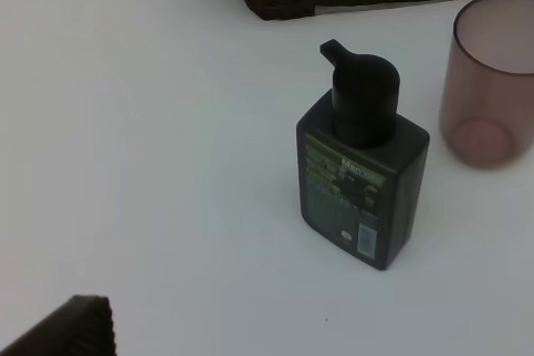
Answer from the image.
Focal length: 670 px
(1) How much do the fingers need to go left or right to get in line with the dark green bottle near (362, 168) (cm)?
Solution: 2.2 cm right.
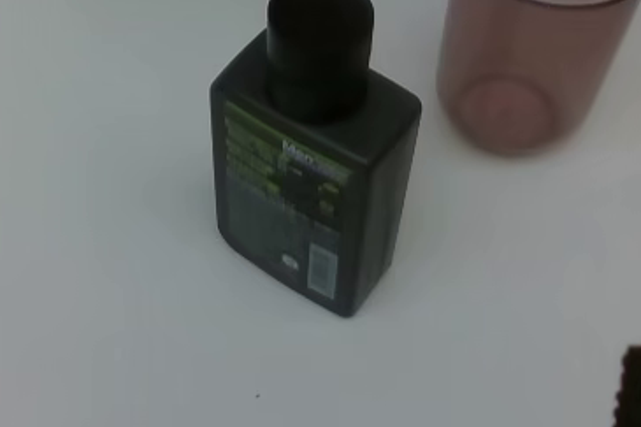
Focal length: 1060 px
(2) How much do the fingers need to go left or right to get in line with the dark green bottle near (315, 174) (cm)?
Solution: 2.3 cm right.
